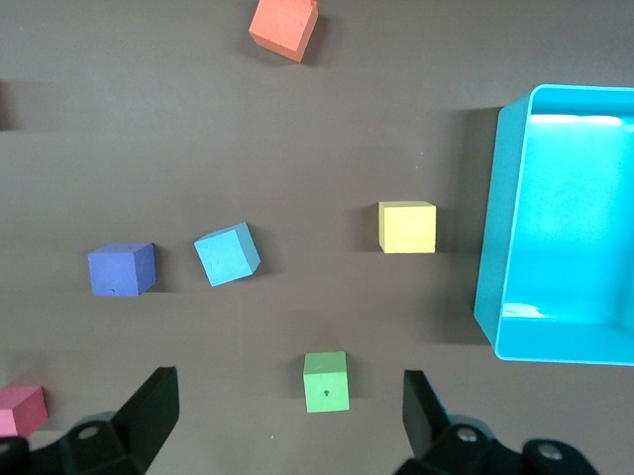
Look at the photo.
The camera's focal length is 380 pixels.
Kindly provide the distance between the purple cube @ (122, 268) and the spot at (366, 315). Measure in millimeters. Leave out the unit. 343
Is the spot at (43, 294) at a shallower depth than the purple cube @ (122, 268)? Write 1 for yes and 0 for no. 0
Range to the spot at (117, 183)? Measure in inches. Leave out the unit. 21.4
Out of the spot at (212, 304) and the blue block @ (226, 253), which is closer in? blue block @ (226, 253)
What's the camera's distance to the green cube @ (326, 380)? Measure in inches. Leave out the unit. 20.9
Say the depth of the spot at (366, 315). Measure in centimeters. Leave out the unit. 57.0
